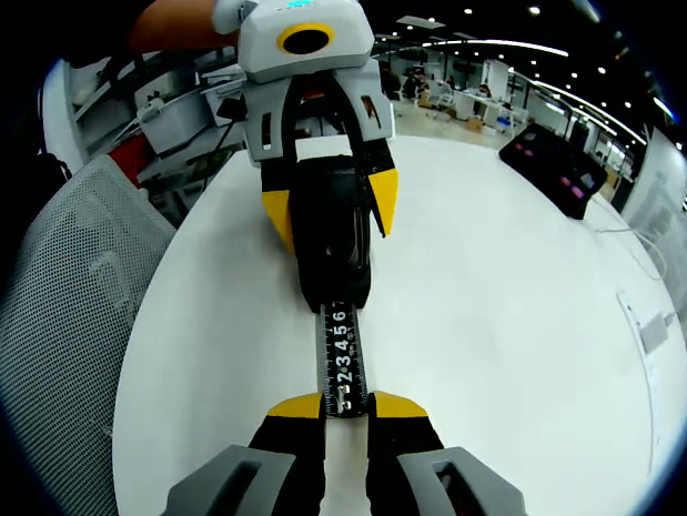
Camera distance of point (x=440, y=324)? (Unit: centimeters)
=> 15.4 centimeters, roughly.
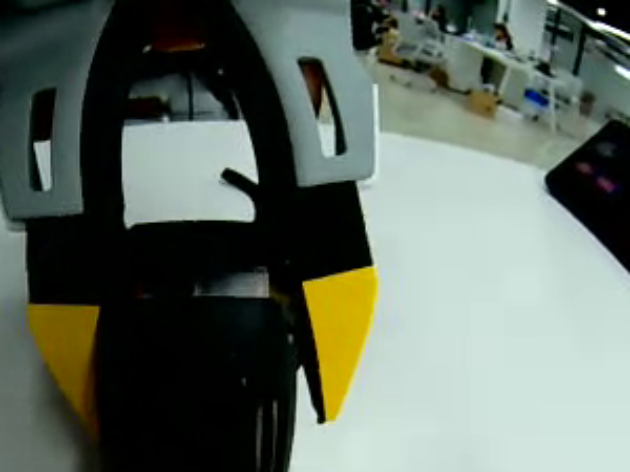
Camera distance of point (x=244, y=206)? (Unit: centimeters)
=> 32.6 centimeters, roughly.
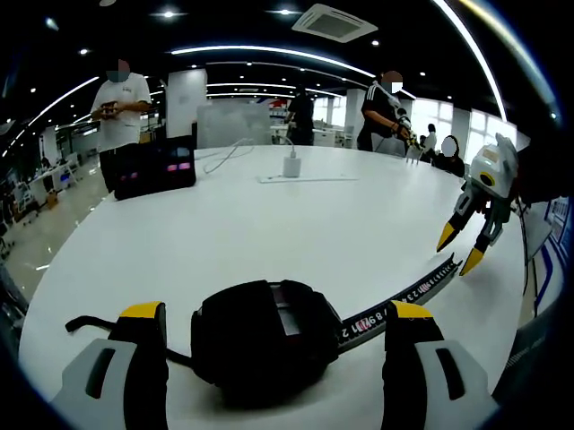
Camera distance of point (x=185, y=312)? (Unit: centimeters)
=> 14.8 centimeters, roughly.
